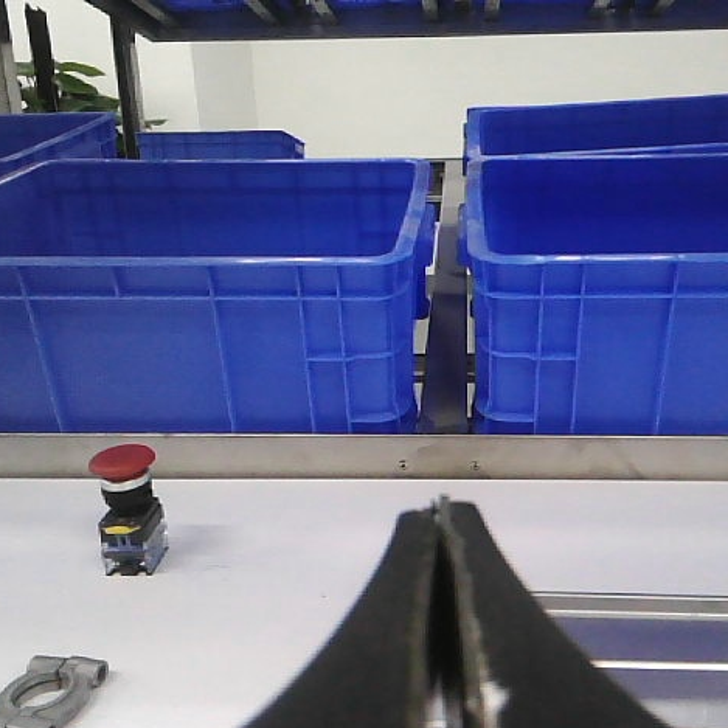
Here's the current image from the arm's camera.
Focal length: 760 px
For the fingertips to be even with the red button, the arm must advance 31.7 cm.
Relative to the end effector, the red button falls on the left.
